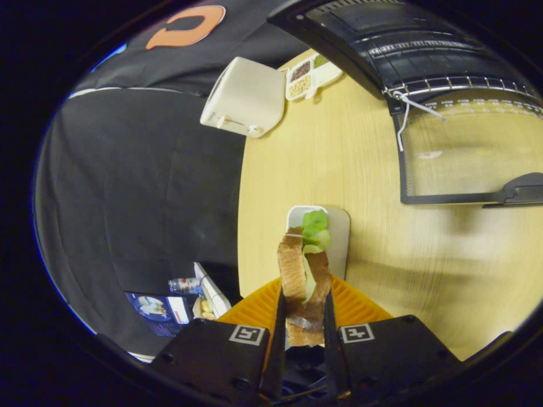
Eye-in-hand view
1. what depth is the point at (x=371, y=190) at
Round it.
19 cm.
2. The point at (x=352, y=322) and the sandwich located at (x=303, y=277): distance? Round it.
5 cm.
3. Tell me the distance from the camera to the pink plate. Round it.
Not in the image.
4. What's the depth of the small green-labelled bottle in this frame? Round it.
Small green-labelled bottle not found.
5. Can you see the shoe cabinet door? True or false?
False.
